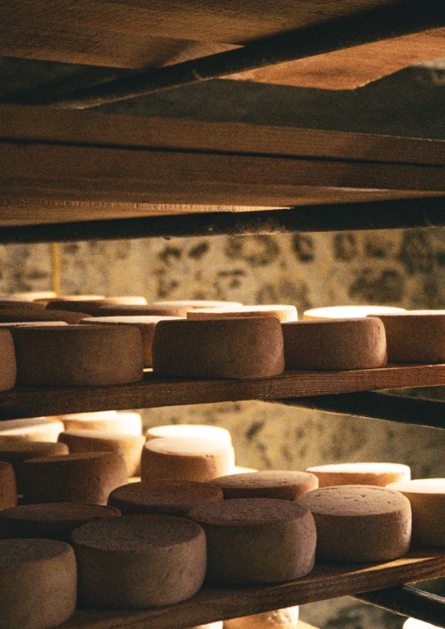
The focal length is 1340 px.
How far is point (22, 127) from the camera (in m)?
2.282
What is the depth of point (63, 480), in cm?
322.4
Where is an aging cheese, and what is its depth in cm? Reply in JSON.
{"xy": [139, 561], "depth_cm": 254.9}
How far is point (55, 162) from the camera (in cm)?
232.1
